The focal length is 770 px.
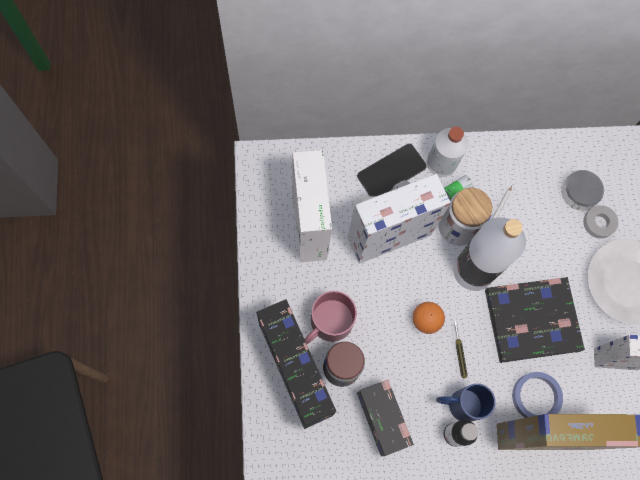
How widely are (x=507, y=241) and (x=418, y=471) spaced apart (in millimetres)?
500

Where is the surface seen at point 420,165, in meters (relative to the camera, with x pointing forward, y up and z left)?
(1.687, 0.164, -0.221)

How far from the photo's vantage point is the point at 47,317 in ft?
8.121

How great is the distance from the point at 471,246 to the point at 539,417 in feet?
1.143

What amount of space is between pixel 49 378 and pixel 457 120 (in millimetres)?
1275

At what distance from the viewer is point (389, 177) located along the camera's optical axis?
1.677m

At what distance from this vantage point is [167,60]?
108.21 inches

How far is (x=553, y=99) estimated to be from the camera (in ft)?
6.559

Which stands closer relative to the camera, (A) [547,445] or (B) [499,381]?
(A) [547,445]

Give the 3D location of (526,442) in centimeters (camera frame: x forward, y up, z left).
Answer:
(134.5, -35.5, -36.2)

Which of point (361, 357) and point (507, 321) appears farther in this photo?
point (507, 321)

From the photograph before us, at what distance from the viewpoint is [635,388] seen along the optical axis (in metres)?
1.574

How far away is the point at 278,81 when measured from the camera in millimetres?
1820

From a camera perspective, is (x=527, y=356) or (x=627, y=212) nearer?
(x=527, y=356)

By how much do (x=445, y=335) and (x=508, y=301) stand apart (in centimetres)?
14.8

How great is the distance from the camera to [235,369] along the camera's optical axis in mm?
2449

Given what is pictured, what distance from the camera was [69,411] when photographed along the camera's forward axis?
1.950 m

